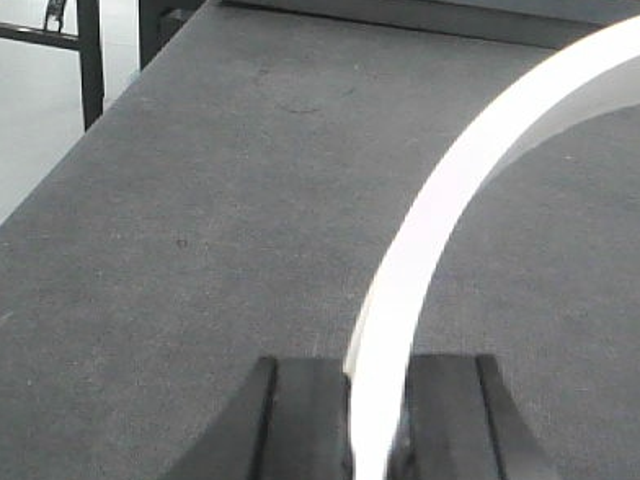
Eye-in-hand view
How far into the scene is pixel (593,474), counting from the camera?
Pixel (593,474) lies at roughly 440 millimeters from the camera.
Can you estimate how far pixel (40,193) is from pixel (524,126)?
Pixel (40,193) lies at a distance from pixel (524,126) of about 557 millimeters.
In this picture, how far from the camera is pixel (188,219)?
Along the camera's viewing axis, pixel (188,219) is 612 millimeters out.
Please report the distance between the lens and pixel (299,110).
The picture puts pixel (299,110) at a depth of 783 millimeters.
What's the camera depth reading for pixel (40,193)?
Pixel (40,193) is at a depth of 627 millimeters.
Give the depth of pixel (524,126) relative to the camera.
The distance between the lens and pixel (524,126) is 127 millimeters.
What's the additional depth of pixel (534,13) compared with pixel (508,324)?
The distance from the camera to pixel (534,13) minus the distance to pixel (508,324) comes out to 415 millimeters.
